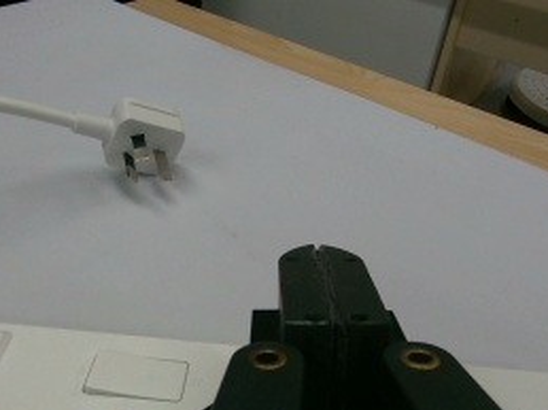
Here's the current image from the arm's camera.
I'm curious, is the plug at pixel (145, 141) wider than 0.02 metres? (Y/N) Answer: Y
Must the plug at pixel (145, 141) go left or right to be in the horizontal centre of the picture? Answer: right
